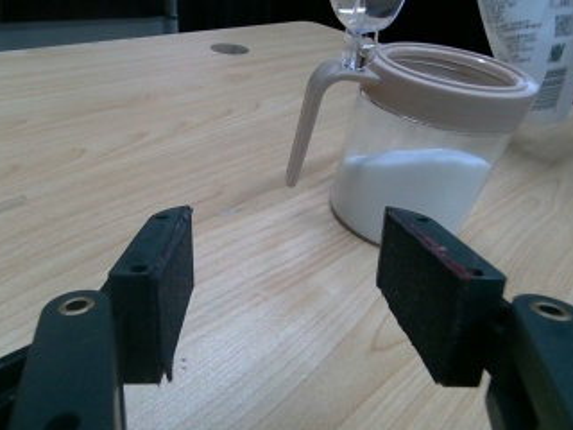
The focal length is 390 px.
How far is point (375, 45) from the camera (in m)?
0.18
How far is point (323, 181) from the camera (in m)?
0.27
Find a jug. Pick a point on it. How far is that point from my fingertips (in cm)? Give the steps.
Where the fingertips would meet: at (284, 237), depth ≈ 11.2 cm
Jug: at (444, 99), depth ≈ 16.3 cm
Ahead = object depth − fingertip depth = 16.3 − 11.2 = 5.1 cm
Right of the fingertips ≈ 7.3 cm
Down from the fingertips ≈ -5.5 cm
Distance = √(ahead² + right² + down²) = √(5.1² + 7.3² + (-5.5)²) = 10.5 cm
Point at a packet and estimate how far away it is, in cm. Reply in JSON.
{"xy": [543, 31], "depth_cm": 27.8}
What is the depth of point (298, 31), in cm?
61.5
